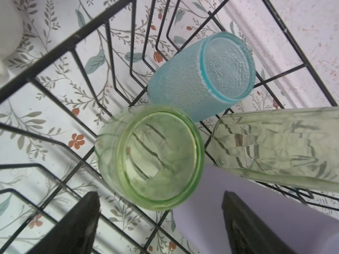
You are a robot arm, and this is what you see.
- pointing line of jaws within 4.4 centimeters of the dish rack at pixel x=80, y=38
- no
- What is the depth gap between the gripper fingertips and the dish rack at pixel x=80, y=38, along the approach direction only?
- Measured along the approach axis, the fingertips are short of the dish rack at pixel x=80, y=38 by 3.9 centimeters.
